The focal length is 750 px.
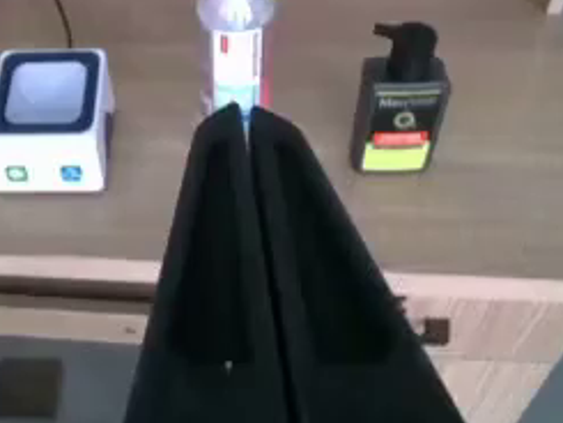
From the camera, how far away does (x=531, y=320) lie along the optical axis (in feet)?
2.254

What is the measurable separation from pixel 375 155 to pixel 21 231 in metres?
0.298

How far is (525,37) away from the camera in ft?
2.573

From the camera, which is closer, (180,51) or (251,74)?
(251,74)

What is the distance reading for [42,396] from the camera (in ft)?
3.854

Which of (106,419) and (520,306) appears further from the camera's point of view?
(106,419)

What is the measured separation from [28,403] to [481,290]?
2.716 ft

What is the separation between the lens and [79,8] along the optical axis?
76.7 cm

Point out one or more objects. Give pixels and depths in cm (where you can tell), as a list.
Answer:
- clear water bottle (235, 28)
- white barcode scanner (49, 120): 59.0 cm
- black pump bottle (400, 104): 59.2 cm

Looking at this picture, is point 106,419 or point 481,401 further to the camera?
point 106,419

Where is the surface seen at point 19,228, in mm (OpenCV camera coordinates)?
(-214, 14, 591)

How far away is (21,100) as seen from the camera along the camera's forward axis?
0.599 metres

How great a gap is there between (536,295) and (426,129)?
6.03 inches

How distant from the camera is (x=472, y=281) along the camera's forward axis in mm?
603

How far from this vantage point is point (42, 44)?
2.395ft

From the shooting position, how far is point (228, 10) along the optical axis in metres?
0.518

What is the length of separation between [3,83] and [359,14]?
1.235 ft

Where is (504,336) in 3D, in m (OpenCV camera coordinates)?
(0.196, 0.111, 0.710)
